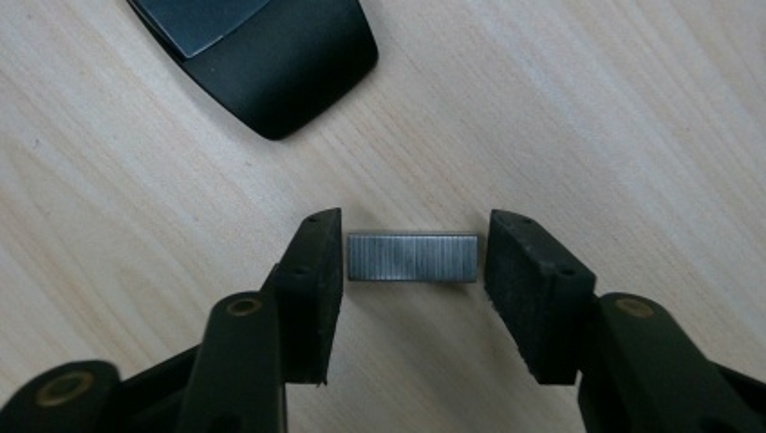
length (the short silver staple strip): 3.0 centimeters
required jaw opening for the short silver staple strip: 1.1 centimeters
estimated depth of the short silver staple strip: 9.1 centimeters
